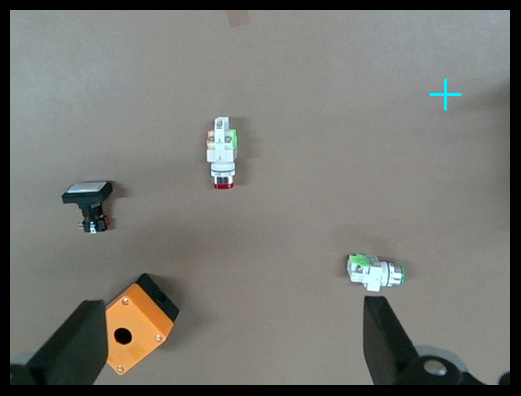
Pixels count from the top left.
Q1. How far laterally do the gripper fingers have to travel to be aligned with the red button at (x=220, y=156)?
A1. 40 mm left

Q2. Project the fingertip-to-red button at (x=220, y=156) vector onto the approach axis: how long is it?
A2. 327 mm

